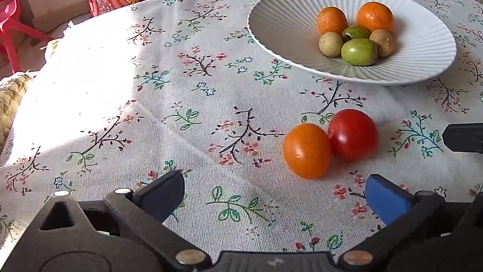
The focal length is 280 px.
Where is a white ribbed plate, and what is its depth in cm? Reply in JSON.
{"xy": [432, 39], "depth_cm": 25.9}
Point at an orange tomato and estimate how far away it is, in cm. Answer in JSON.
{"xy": [306, 150], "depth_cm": 17.8}
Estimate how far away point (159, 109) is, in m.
0.235
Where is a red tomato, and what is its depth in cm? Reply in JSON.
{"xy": [353, 134], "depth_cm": 18.4}
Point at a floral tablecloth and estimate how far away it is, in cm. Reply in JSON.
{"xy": [150, 92], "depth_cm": 24.9}
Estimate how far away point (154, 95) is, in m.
0.247
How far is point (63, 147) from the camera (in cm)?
19.8
